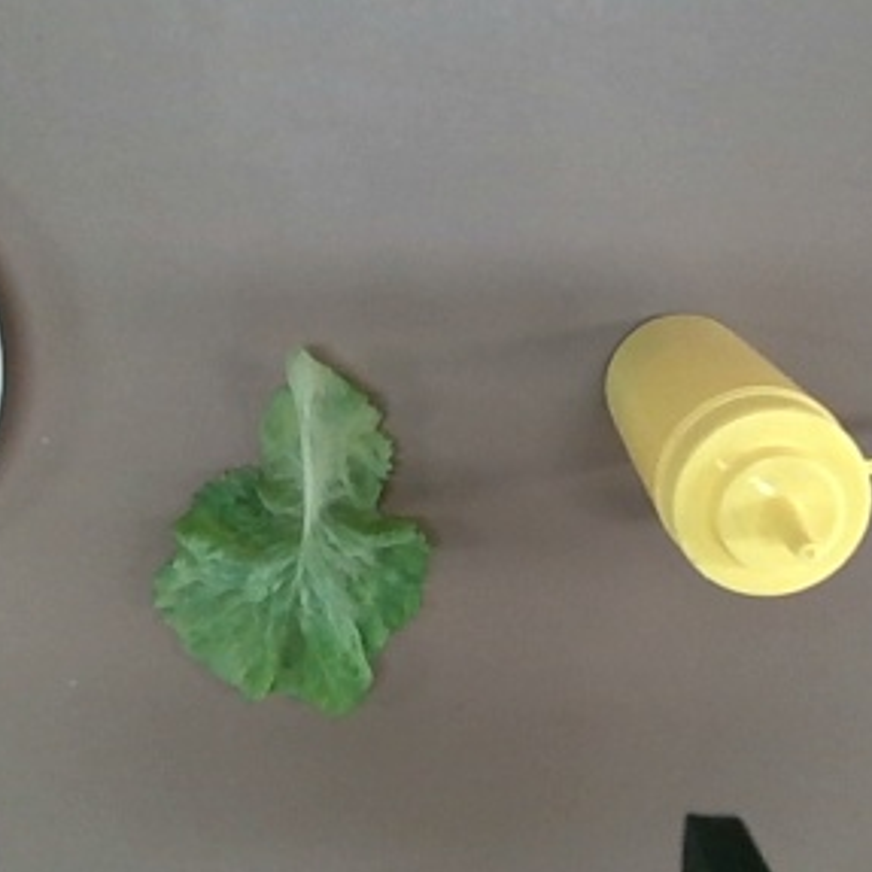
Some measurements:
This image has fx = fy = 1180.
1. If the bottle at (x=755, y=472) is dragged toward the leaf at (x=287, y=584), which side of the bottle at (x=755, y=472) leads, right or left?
left
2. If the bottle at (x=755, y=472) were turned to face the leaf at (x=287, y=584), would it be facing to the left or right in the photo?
left
